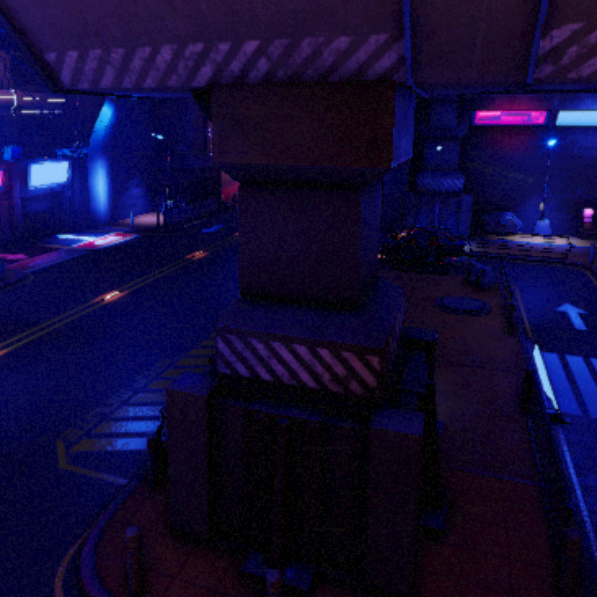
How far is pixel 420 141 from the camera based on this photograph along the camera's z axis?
3359 cm

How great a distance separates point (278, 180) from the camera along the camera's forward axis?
7803 mm

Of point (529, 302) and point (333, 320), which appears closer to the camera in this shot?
point (333, 320)

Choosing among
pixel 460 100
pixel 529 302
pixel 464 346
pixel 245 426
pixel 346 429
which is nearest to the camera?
pixel 346 429

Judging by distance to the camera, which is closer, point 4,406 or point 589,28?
point 589,28

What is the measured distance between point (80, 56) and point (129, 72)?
0.77 meters

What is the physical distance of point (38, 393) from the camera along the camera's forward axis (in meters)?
14.1

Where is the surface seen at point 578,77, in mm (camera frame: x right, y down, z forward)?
(3341, -2666, 6000)

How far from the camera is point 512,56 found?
19.4 ft

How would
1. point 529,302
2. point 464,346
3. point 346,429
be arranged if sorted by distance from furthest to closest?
point 529,302
point 464,346
point 346,429

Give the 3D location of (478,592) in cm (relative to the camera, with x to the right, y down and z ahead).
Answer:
(268, 430, 858)

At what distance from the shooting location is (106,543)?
9.26 meters

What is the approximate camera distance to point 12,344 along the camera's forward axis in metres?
17.0

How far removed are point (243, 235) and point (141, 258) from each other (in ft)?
67.6

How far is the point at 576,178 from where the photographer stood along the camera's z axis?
32541mm

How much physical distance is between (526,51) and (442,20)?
1.06 m

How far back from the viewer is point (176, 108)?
1492 inches

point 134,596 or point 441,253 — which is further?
point 441,253

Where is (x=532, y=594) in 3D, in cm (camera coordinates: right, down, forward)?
(348, 432, 858)

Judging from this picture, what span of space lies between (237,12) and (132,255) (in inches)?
927

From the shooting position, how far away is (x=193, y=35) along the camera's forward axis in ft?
21.7

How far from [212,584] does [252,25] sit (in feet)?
26.7

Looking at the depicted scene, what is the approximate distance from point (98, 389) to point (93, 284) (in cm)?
992
